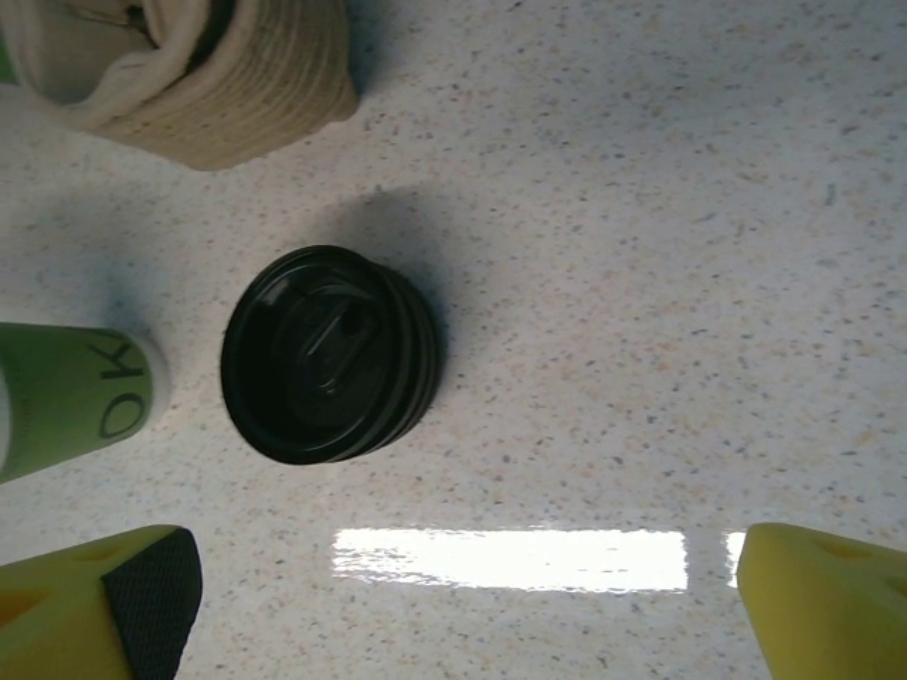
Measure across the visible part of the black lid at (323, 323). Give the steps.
Physical size ≈ 8.9 cm
Opposite edges: (313, 247), (343, 458)
Apparent size = sqrt((343 - 313)^2 + (458 - 247)^2) = 213 px
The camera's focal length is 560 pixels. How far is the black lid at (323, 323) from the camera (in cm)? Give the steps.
Distance = focal length * physical size / apparent size = 560 * 8.9 / 213 = 23.4 cm
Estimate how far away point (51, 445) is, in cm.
26.5
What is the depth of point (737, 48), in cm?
21.5
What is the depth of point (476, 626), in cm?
27.0
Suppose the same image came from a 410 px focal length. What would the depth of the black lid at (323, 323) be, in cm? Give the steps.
Distance = focal length * physical size / apparent size = 410 * 8.9 / 213 = 17.1 cm
